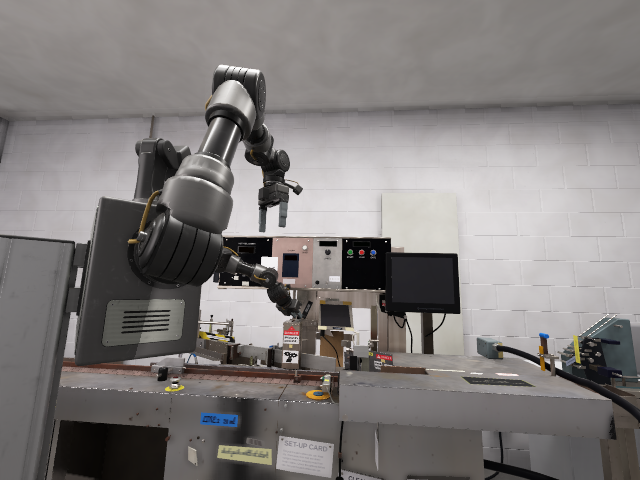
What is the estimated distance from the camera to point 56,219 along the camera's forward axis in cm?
272.9

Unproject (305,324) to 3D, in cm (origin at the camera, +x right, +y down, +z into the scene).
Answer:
(-8.0, 46.7, 157.3)

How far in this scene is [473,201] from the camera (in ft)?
7.915

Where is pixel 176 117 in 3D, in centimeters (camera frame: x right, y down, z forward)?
(-140.7, -120.1, 279.2)

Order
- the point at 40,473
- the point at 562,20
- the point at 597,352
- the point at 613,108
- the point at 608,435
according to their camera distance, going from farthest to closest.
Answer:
the point at 613,108 > the point at 562,20 > the point at 597,352 > the point at 608,435 > the point at 40,473

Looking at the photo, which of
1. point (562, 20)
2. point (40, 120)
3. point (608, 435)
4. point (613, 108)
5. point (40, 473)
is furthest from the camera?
point (40, 120)

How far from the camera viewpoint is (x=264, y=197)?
86.2 cm

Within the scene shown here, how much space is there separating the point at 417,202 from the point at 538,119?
130.4 centimetres

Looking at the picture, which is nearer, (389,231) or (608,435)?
(608,435)

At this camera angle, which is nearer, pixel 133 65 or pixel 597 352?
pixel 597 352

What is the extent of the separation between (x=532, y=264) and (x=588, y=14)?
5.394 feet

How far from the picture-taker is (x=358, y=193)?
2.510 metres

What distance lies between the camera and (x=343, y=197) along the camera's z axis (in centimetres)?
251.7

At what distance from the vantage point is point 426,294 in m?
1.418

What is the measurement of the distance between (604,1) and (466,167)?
1.167m

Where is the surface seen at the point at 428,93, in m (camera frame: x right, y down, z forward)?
(0.902, -1.218, 2.367)

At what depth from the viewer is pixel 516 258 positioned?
2310mm

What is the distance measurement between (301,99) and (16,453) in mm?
2591

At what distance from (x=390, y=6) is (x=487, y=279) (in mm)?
2028

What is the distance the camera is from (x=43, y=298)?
0.471 meters

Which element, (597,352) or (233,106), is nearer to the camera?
(233,106)

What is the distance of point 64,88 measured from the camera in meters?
2.426

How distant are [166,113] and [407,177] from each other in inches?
92.94
